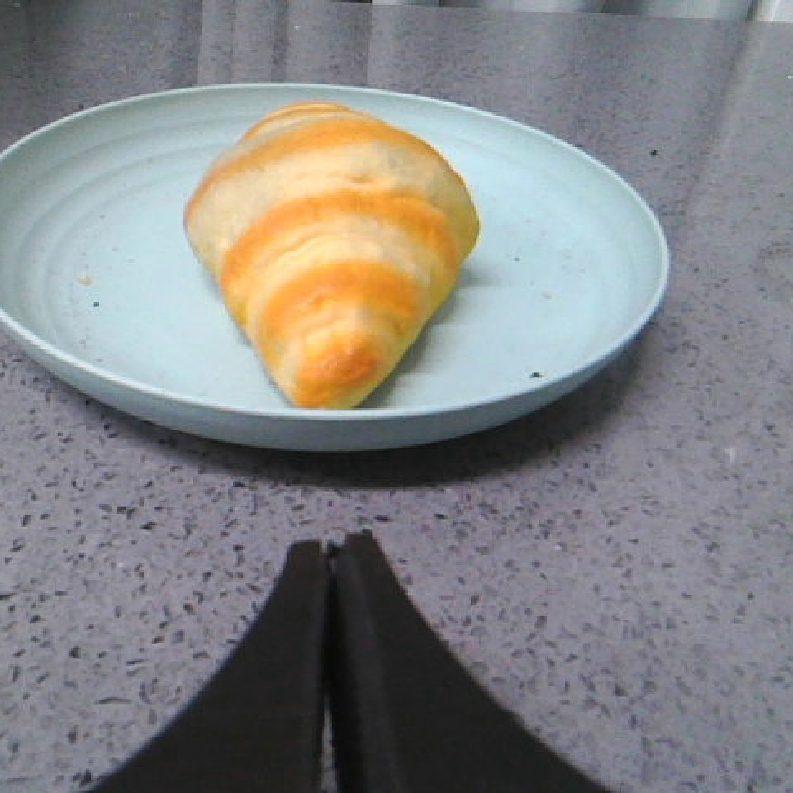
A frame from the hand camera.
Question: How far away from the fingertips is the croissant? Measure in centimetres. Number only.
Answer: 10.6

